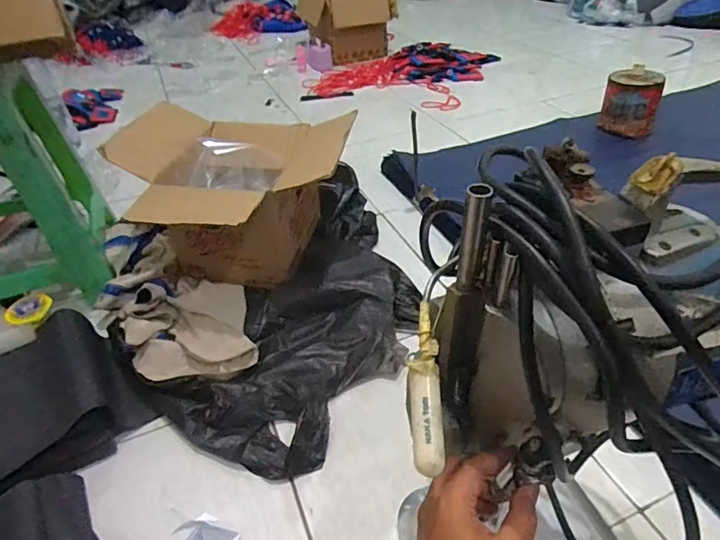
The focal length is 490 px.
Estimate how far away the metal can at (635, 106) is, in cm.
141.2
